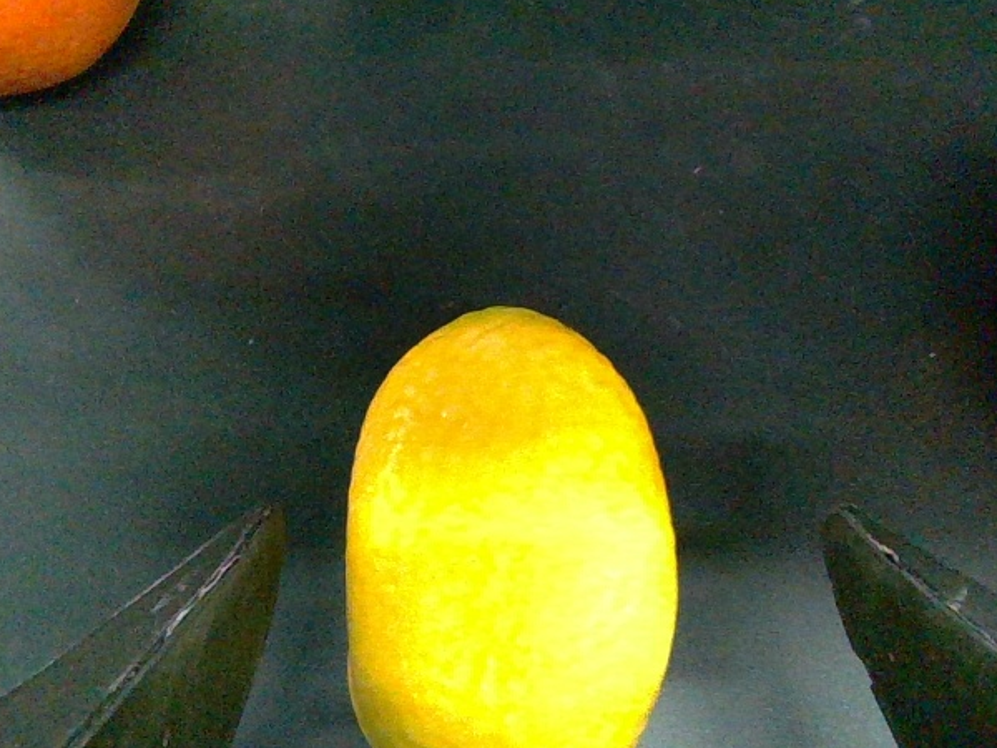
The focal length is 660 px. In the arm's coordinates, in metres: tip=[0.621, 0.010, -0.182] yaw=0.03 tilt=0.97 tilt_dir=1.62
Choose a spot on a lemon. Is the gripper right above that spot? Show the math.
Lemon: pixel (510, 547)
Where the gripper would land: (545, 528)
Gap right in the image ≈ -0.005 m
Gap up in the image ≈ -0.006 m
Image right, in the arm's axes = (cos(yaw), sin(yaw)) = (cos(0.03), sin(0.03)) = (1.000, 0.030)
Image up, in the arm's axes = (-sin(yaw), cos(yaw)) = (-0.030, 1.000)
Move = gap right × image right + gap up × image up = -0.005 × (1.000, 0.030) + (-0.006) × (-0.030, 1.000) = (-0.005, -0.006) m
New position = tip + move = (0.621, 0.010) + (-0.005, -0.006) = (0.616, 0.004) m
Length of the move = √((-0.005)² + (-0.006)²) = 0.008 m
Lined up (within 0.02 m)? 0.008 < 0.02, so yes
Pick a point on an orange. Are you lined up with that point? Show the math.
Orange: pixel (37, 24)
Where the gripper would land: (545, 528)
Gap right in the image ≈ -0.112 m
Gap up in the image ≈ 0.111 m
Image right, in the arm's axes = (cos(yaw), sin(yaw)) = (cos(0.03), sin(0.03)) = (1.000, 0.030)
Image up, in the arm's axes = (-sin(yaw), cos(yaw)) = (-0.030, 1.000)
Move = gap right × image right + gap up × image up = -0.112 × (1.000, 0.030) + 0.111 × (-0.030, 1.000) = (-0.115, 0.108) m
New position = tip + move = (0.621, 0.010) + (-0.115, 0.108) = (0.506, 0.118) m
Length of the move = √((-0.115)² + 0.108²) = 0.158 m
Lined up (within 0.02 m)? 0.158 ≥ 0.02, so no
